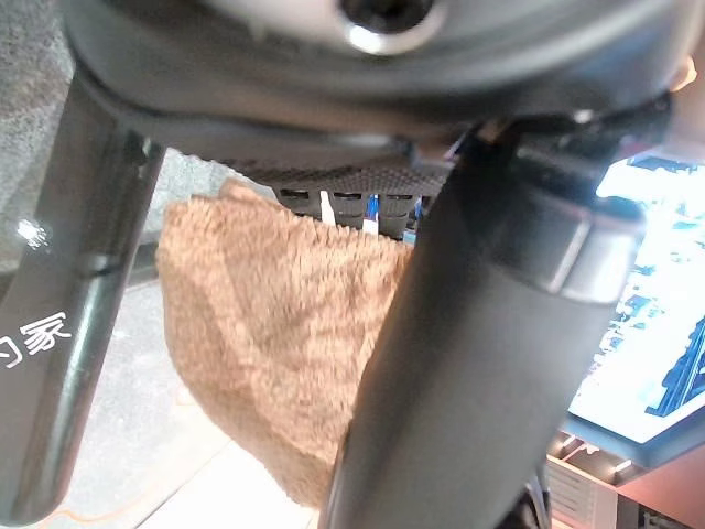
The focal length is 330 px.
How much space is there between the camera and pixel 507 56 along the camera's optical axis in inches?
1.77

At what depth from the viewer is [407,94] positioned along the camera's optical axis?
50 mm

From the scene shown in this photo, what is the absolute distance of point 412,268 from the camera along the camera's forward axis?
79 millimetres

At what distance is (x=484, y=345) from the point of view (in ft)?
0.22

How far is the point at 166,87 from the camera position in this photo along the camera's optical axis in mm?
51

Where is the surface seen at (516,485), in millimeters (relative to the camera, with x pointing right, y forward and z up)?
(32, 73, -45)

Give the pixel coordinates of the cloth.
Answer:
(275, 352)

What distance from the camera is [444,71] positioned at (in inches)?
1.87

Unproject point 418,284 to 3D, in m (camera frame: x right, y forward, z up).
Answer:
(0.011, 0.076, -0.002)

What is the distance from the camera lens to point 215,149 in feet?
0.20

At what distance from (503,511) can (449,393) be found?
0.111 ft

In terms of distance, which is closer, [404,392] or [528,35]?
[528,35]

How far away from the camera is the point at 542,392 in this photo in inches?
2.61

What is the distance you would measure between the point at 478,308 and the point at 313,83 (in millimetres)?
49

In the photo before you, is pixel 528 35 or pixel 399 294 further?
pixel 399 294

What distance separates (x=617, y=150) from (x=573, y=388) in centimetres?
4.5

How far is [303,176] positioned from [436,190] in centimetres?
3.2
